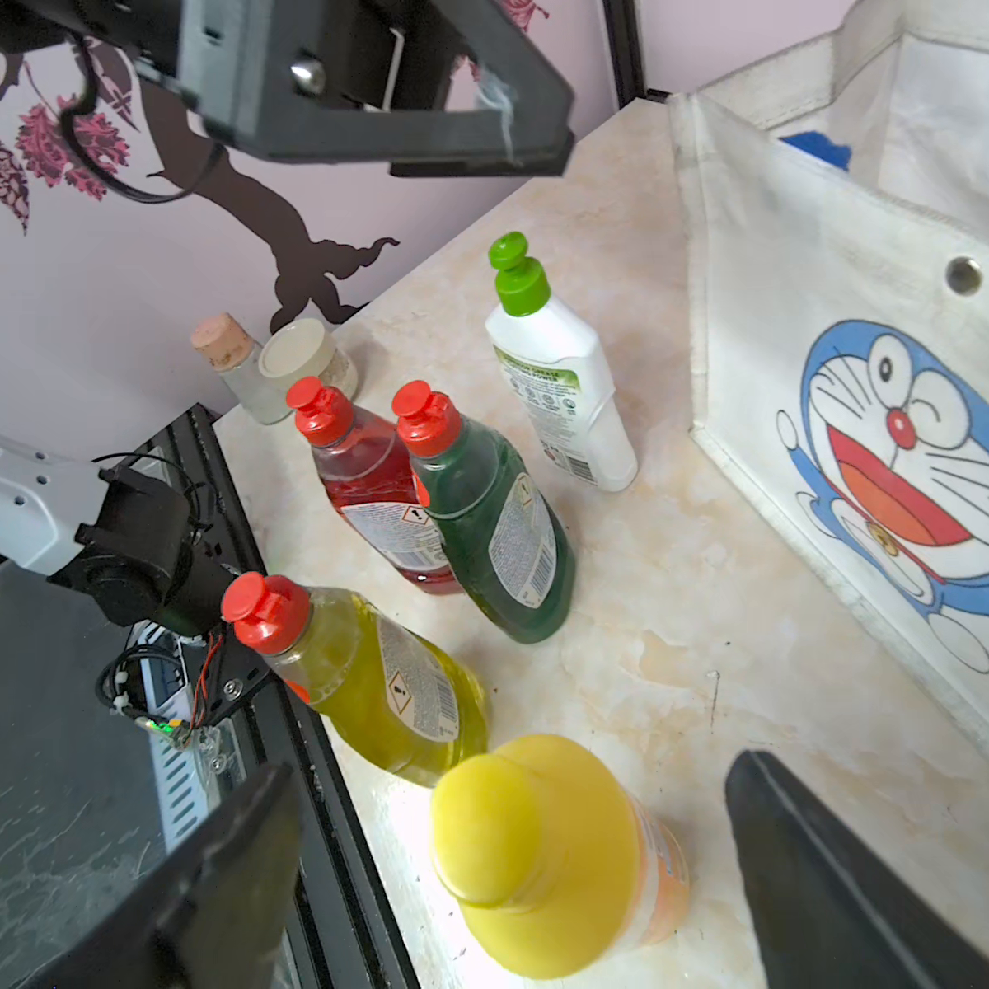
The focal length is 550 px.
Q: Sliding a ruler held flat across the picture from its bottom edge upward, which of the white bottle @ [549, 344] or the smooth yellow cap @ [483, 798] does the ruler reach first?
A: the smooth yellow cap
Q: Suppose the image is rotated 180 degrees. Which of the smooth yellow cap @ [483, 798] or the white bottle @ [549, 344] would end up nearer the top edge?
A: the smooth yellow cap
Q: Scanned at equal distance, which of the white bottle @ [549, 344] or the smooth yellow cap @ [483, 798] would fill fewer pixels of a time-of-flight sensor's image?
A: the smooth yellow cap
